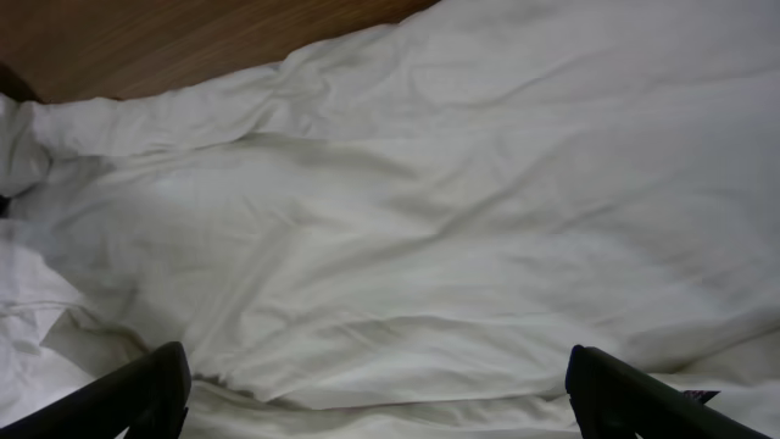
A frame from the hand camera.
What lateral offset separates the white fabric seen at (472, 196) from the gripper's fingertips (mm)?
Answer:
right: 46 mm
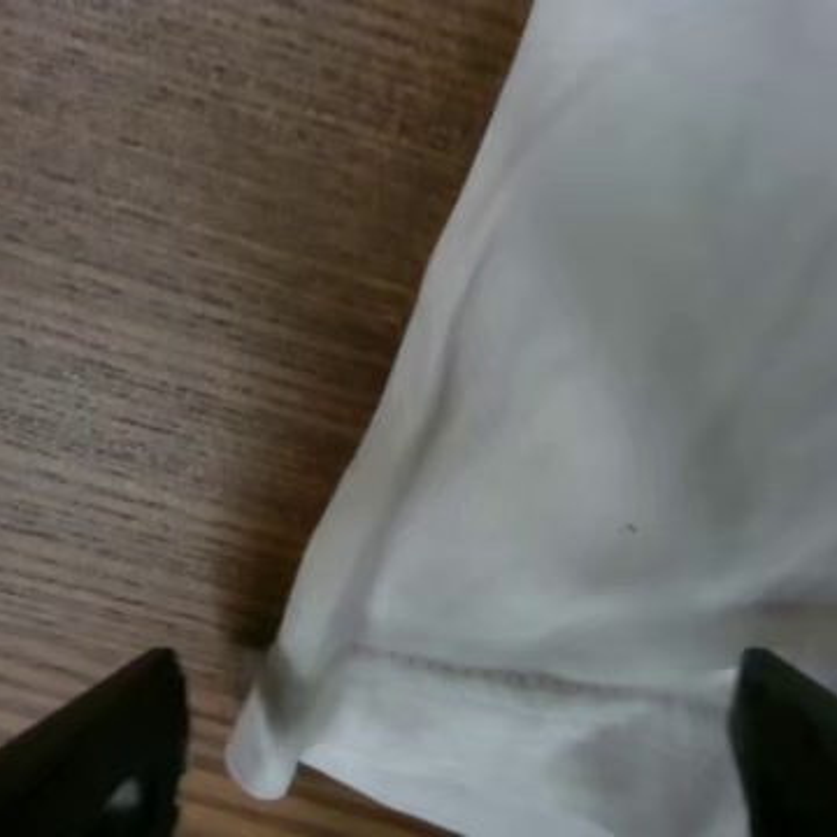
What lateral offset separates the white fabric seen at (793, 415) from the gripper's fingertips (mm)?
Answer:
right: 40 mm
